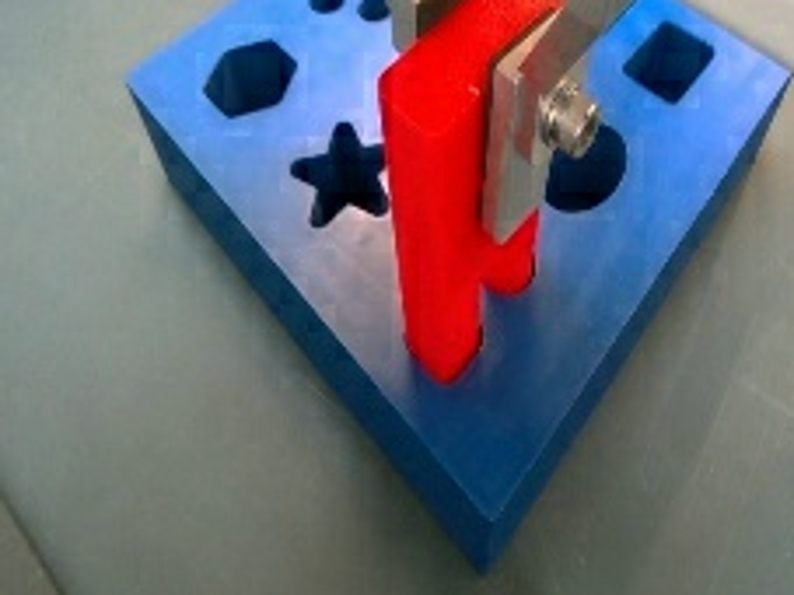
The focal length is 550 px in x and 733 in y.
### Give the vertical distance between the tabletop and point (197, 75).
Approximately 4.8cm.

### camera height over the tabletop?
Approximately 21.2cm.

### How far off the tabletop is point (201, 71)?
Approximately 4.8cm.

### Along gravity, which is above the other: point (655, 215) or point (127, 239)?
Point (655, 215).

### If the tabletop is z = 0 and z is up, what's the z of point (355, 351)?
Approximately 4.8cm.

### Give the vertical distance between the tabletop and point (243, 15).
Approximately 4.8cm.

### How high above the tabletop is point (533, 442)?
Approximately 4.9cm.

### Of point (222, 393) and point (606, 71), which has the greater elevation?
Point (606, 71).

